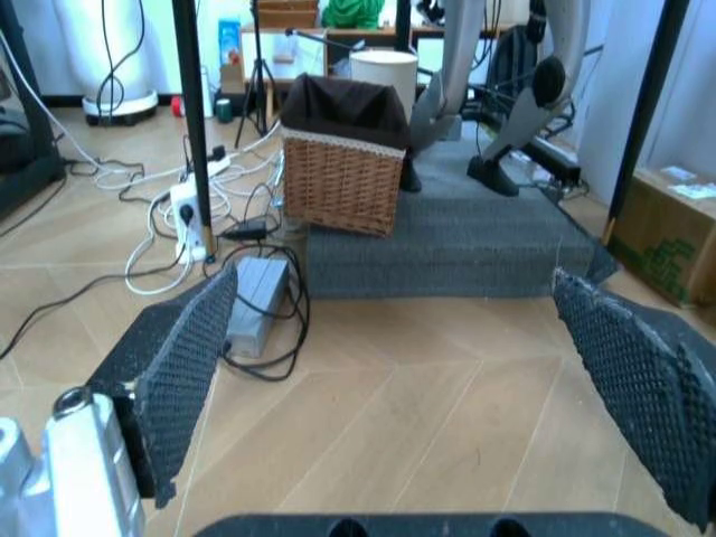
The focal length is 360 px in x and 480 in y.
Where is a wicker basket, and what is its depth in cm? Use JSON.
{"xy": [341, 179], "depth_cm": 90.4}
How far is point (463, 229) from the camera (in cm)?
100.8
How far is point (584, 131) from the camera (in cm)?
155.8
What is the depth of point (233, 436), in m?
0.676
